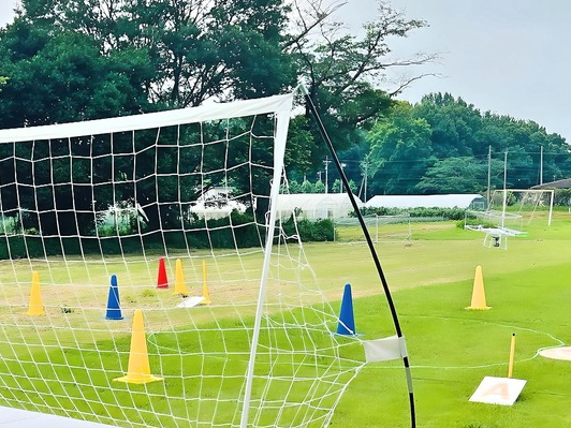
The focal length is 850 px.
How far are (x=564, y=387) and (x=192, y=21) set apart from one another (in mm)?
27195

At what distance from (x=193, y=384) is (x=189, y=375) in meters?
0.36

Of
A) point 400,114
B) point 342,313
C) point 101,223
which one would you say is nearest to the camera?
point 342,313

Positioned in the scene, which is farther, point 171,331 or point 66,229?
point 66,229

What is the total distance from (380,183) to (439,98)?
36.6m

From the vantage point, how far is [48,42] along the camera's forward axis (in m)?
26.4

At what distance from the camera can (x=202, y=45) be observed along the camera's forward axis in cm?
3096

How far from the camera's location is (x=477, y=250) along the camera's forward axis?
24384mm

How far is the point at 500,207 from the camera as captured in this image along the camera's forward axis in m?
36.5

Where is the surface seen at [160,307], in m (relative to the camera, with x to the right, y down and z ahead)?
(-1.81, 1.35, 12.17)

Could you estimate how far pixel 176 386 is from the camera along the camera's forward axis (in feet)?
23.8

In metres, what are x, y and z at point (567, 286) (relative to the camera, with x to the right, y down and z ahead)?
(4.84, 1.29, 15.19)

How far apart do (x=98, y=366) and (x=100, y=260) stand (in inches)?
388

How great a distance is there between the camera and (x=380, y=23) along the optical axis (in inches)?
1436

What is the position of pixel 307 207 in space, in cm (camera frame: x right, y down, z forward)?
(13, -3, 521)

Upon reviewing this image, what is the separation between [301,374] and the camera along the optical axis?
794cm

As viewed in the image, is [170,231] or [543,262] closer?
[170,231]

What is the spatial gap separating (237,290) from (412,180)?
3858 centimetres

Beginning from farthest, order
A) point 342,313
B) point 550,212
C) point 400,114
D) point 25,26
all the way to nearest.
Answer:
point 400,114 > point 550,212 > point 25,26 > point 342,313

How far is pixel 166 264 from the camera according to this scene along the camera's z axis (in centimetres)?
1512

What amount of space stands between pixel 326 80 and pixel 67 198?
1899cm

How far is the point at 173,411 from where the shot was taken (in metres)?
6.32
